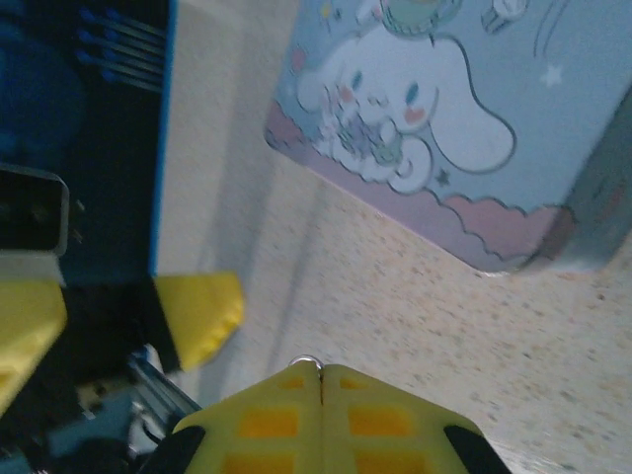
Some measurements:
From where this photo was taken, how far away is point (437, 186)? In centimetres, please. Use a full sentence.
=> Point (437, 186) has a depth from the camera of 13.3 cm.
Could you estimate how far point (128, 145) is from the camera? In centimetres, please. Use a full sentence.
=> Point (128, 145) lies at roughly 71.3 cm from the camera.
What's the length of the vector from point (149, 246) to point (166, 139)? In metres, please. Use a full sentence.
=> The direct distance between point (149, 246) and point (166, 139) works out to 0.205 m.
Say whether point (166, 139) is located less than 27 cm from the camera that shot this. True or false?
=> false
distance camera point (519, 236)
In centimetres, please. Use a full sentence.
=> In this image, the depth of point (519, 236) is roughly 11.0 cm.
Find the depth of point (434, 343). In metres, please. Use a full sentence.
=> The distance from the camera to point (434, 343) is 0.214 m.
